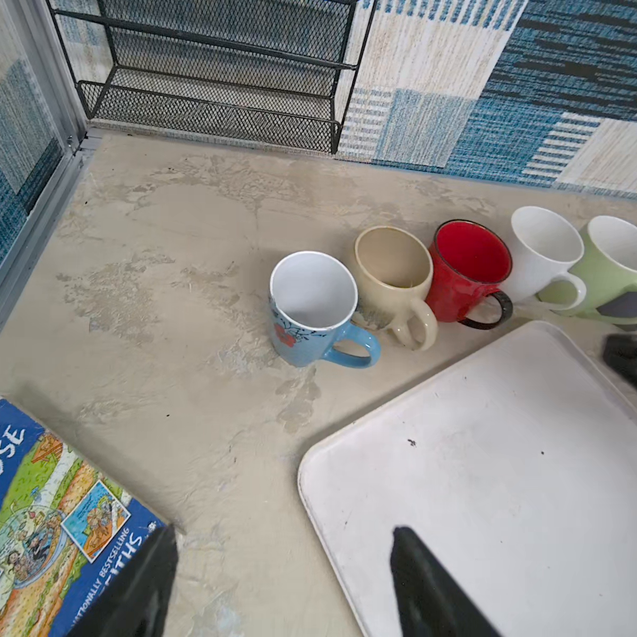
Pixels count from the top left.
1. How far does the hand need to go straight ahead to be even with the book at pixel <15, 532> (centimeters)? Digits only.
11.0
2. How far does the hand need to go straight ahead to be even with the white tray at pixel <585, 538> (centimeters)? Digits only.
14.3
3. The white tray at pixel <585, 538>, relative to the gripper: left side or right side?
right
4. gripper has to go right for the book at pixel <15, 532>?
No.
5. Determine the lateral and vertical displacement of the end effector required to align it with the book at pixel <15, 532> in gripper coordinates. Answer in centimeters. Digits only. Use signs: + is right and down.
[-20.0, 17.5]
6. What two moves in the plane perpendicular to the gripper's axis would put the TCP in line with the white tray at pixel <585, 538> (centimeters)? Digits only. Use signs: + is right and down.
[28.7, 24.4]
